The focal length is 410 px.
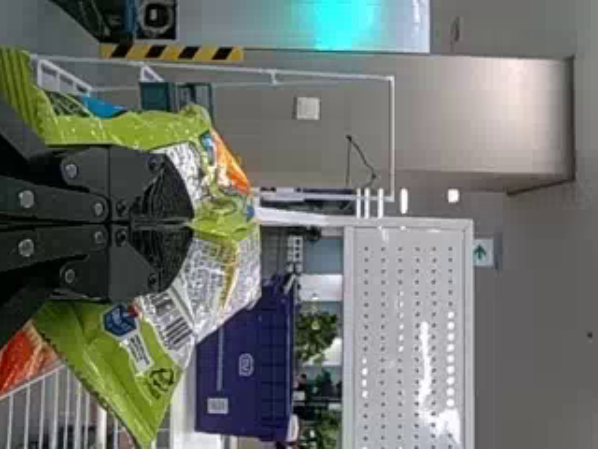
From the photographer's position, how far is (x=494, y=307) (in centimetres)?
324.1

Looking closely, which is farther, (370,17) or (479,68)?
(370,17)

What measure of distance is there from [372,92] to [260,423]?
1.753m

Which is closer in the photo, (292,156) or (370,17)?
(292,156)

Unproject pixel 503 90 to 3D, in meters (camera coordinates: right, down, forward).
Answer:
(1.166, -0.762, 2.211)

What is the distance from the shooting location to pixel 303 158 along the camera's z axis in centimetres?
228.7

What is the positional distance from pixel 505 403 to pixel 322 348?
6.376 metres

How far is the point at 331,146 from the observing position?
2.275 meters

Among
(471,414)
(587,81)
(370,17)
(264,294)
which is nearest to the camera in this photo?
(471,414)

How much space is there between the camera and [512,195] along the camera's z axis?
2.914m

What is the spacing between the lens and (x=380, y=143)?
225.3 cm

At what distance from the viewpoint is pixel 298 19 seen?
264.4 centimetres

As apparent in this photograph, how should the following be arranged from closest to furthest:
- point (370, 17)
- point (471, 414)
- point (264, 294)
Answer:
point (471, 414) < point (264, 294) < point (370, 17)

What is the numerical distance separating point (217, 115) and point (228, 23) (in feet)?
2.528

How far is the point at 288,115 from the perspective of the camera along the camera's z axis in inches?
90.03

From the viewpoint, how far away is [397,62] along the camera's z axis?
89.02 inches

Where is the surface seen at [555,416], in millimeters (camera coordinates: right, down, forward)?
(1581, 1181, 2361)

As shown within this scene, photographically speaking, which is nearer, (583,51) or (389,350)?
(389,350)

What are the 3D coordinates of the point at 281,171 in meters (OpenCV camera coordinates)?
(-0.095, -0.300, 2.294)

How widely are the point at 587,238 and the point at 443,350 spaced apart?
2.034 m

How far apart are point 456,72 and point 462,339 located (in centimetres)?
206.3

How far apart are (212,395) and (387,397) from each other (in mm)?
1028

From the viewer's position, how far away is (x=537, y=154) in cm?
218.6
